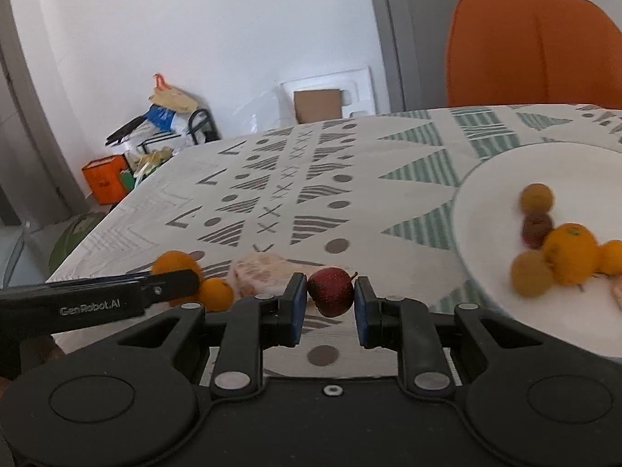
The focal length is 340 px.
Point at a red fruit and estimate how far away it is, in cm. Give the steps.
Pixel: (329, 285)
Opposite edges: (328, 316), (332, 267)
Size in pixels = √((332 - 328)² + (316 - 267)²) = 49 px
Real size ≈ 2.0 cm
Distance from the camera = focal length · real size / size in pixels = 340 · 2.0 / 49 = 13.9 cm
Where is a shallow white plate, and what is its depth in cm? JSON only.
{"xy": [605, 191], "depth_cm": 21.1}
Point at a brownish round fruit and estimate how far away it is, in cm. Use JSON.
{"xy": [537, 197], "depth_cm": 21.8}
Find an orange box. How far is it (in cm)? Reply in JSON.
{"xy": [101, 174], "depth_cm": 204.0}
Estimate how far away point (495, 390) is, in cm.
5.0
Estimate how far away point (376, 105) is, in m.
1.647
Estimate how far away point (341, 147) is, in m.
0.397
